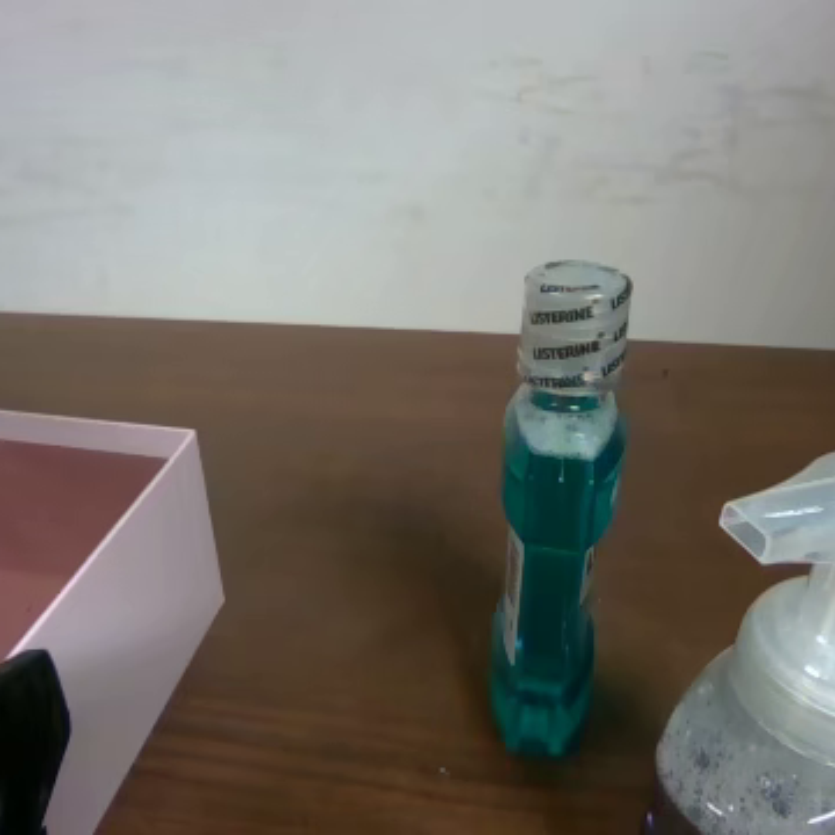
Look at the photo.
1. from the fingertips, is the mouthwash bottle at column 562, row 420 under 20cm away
yes
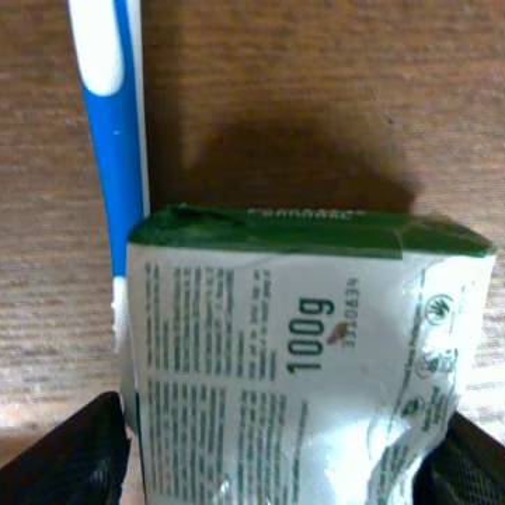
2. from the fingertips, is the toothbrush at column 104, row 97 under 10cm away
yes
